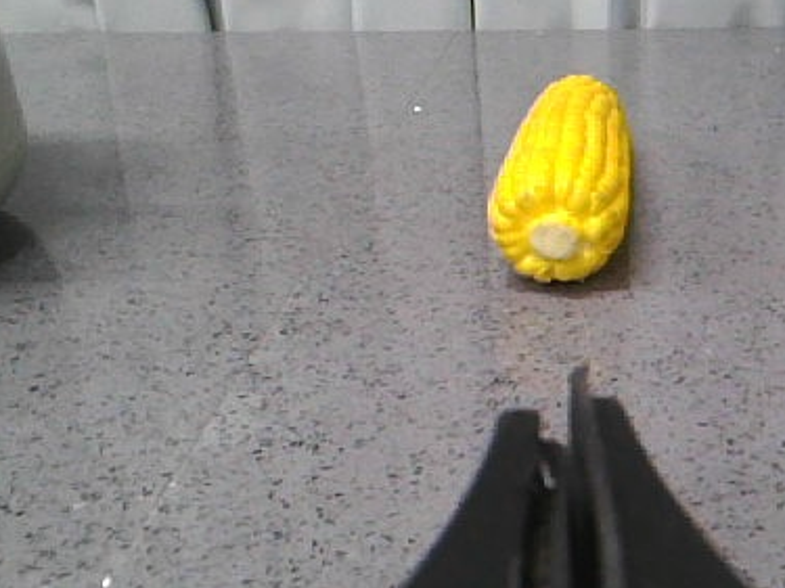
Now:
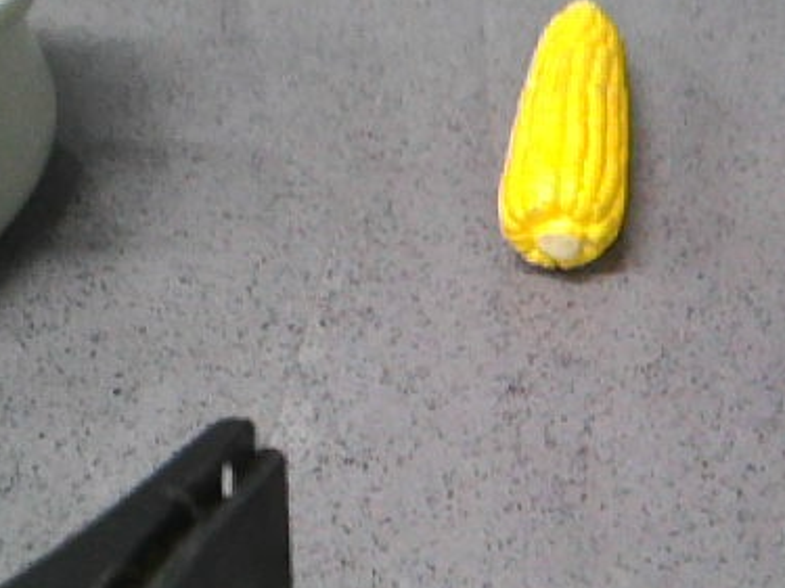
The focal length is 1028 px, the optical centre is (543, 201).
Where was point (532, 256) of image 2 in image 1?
[525, 264]
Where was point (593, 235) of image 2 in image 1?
[592, 231]
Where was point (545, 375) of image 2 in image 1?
[537, 370]
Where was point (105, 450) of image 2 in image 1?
[5, 438]
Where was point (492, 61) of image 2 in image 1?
[489, 147]
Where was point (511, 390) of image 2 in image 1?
[497, 382]
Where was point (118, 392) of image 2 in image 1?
[34, 389]
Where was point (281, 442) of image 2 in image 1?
[218, 428]
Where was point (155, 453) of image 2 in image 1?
[65, 439]
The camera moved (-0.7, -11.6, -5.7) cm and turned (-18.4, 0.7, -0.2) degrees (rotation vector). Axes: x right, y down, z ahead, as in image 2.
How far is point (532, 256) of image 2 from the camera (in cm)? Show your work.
In image 1: (525, 264)
Lens distortion: small
With the camera's turn undone = (525, 264) rotated by (18.4, -0.7, 0.2) degrees = (512, -73)
Disparity in y = -73 - 256 = -329 px
Pixels from centre = -73 - 201 = -274 px
Depth = (focal length * move down - pixels from centre * move ahead) / disparity = (1028 * (-11.6) - (-274) * (-5.7)) / (-329) = (-11924.8 - 1561.8) / (-329) = -13486.6 / (-329) = 41.0 cm
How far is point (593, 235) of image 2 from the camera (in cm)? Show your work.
In image 1: (592, 231)
Lens distortion: small
With the camera's turn undone = (592, 231) rotated by (18.4, -0.7, 0.2) degrees = (582, -108)
Disparity in y = -108 - 235 = -343 px
Pixels from centre = -108 - 201 = -309 px
Depth = (focal length * move down - pixels from centre * move ahead) / disparity = (1028 * (-11.6) - (-309) * (-5.7)) / (-343) = (-11924.8 - 1761.3) / (-343) = -13686.1 / (-343) = 39.9 cm
